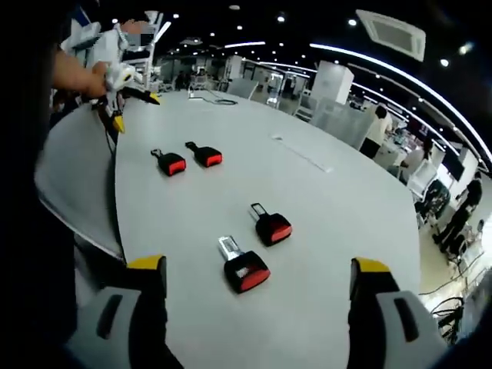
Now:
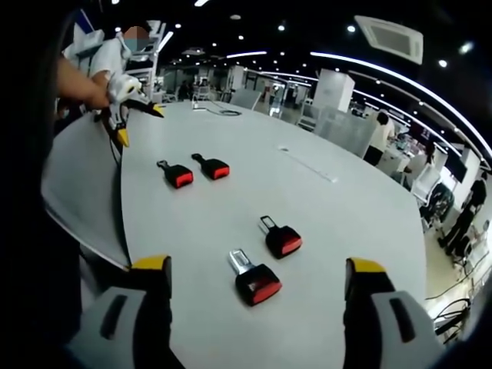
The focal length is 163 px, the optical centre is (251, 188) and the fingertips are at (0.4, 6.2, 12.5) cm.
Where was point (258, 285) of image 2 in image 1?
[246, 272]
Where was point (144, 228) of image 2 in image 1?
[137, 216]
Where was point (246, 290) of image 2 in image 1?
[234, 277]
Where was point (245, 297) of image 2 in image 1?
[233, 285]
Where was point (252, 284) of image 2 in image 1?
[240, 270]
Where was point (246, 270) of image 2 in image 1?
[235, 257]
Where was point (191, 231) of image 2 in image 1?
[182, 218]
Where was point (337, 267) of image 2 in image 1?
[329, 258]
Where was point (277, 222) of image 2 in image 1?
[267, 209]
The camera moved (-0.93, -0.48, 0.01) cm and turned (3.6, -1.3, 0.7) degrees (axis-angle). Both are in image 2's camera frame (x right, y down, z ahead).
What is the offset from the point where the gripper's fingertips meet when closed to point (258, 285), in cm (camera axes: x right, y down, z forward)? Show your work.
In image 1: (246, 272)
Lens distortion: too large to triangulate
Estimated depth ≈ 17.9 cm
Right of the camera ≈ 0.8 cm
Down from the camera ≈ 12.3 cm
Offset = (right, down, depth) - fingertips = (0.8, 12.3, 17.9) - (0.4, 6.2, 12.5) = (0.4, 6.1, 5.4) cm
Between the fingers? no
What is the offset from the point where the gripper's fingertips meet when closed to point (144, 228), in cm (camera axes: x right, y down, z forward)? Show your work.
In image 1: (137, 216)
Lens distortion: too large to triangulate
Estimated depth ≈ 24.0 cm
Right of the camera ≈ -19.2 cm
Down from the camera ≈ 7.2 cm
Offset = (right, down, depth) - fingertips = (-19.2, 7.2, 24.0) - (0.4, 6.2, 12.5) = (-19.6, 1.0, 11.5) cm
Between the fingers? no
